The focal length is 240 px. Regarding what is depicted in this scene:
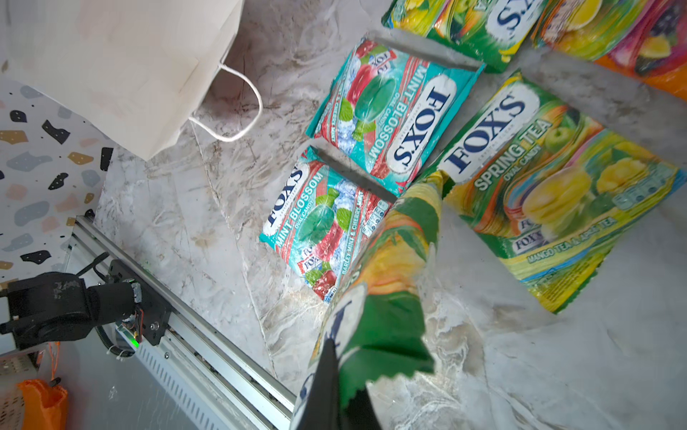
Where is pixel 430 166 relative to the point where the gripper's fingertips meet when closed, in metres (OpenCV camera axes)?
(0.094, -0.095, 0.146)

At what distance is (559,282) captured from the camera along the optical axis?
0.197 metres

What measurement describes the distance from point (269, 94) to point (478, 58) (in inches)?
10.90

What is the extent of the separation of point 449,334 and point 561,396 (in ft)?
0.300

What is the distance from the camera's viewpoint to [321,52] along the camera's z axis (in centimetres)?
33.6

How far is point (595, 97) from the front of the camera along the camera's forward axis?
0.211 metres

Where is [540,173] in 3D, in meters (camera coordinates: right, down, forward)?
(0.166, -0.031, 0.196)

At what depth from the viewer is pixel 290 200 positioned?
0.951 ft

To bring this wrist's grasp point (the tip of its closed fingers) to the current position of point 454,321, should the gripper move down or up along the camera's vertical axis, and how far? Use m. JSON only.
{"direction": "down", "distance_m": 0.050}

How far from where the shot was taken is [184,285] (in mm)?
403

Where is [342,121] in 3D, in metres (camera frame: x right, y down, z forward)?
(0.005, -0.097, 0.272)

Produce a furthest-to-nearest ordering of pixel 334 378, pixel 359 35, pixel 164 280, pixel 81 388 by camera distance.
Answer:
pixel 81 388 → pixel 164 280 → pixel 359 35 → pixel 334 378

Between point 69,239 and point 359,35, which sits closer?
point 359,35

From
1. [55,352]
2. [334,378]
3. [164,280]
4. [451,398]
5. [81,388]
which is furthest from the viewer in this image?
[55,352]

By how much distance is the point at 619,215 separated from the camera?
0.186 metres

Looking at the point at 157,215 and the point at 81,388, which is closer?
the point at 157,215

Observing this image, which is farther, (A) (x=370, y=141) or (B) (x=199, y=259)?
(B) (x=199, y=259)

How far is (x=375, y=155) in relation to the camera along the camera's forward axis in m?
0.260

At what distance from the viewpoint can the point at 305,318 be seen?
0.305m

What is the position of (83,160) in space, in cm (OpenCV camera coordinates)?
(-59.8, -11.8, 56.3)

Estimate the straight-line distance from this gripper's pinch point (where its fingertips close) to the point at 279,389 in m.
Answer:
0.280

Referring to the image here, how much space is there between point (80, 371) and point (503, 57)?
0.875m

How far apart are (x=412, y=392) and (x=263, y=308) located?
0.206 m

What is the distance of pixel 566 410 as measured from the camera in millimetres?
200

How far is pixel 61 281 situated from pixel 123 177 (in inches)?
9.57

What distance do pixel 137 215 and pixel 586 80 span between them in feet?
2.258

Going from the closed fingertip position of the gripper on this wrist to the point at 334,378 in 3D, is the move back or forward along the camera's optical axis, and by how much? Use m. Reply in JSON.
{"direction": "back", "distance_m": 0.024}
